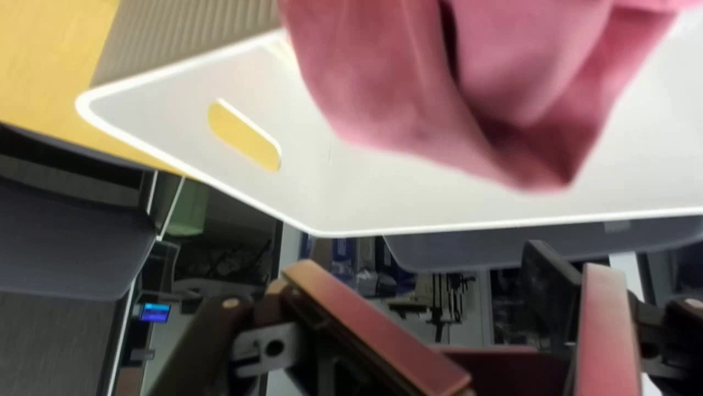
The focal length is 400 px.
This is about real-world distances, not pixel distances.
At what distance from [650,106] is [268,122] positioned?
340mm

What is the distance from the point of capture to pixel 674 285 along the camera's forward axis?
2.318 m

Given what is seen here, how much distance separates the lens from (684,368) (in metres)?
0.113

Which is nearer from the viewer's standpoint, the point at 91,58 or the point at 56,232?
the point at 91,58

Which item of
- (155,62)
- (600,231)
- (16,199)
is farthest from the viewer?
(16,199)

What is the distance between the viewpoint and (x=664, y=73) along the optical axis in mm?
351

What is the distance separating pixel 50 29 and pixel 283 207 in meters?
0.299

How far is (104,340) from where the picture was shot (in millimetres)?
2565

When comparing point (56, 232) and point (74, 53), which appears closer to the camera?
point (74, 53)

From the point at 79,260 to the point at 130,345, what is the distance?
205.1 centimetres

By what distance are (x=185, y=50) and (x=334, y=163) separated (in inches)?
11.26

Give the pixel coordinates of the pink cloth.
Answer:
[423,88]

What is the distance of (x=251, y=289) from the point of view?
15.623 ft

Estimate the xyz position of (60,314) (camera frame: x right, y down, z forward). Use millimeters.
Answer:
(-1775, 691, 2441)

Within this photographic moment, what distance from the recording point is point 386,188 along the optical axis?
0.442 metres

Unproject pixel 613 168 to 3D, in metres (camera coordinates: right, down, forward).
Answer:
(0.227, -0.028, 0.354)

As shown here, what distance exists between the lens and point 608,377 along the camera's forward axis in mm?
75

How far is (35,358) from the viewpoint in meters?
2.306
